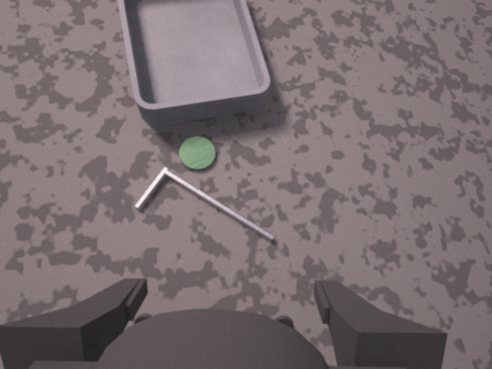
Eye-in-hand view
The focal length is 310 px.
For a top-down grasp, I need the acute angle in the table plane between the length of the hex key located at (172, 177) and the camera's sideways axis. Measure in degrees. 31°.
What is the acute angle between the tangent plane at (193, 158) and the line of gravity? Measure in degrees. 90°.
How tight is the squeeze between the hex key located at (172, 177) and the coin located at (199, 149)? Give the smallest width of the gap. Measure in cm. 0.7 cm.
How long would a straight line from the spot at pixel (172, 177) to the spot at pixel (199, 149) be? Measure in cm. 2.2 cm.
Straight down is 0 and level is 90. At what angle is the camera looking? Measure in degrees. 20°.
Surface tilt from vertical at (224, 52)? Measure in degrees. 90°.
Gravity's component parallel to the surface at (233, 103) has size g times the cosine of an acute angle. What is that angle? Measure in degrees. 0°.
